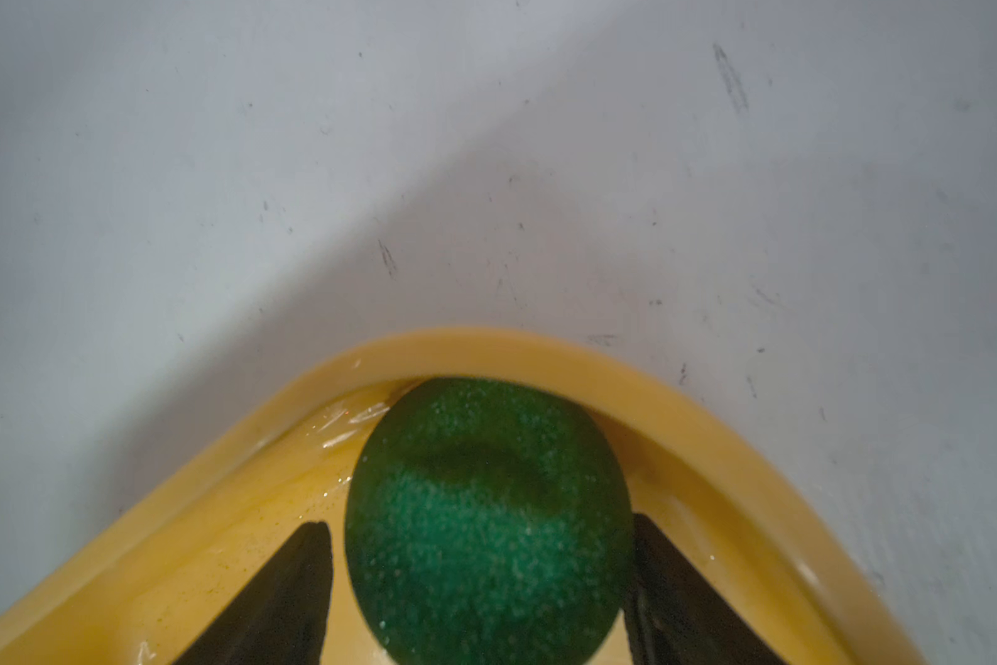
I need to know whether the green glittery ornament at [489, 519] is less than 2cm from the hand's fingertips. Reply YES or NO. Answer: NO
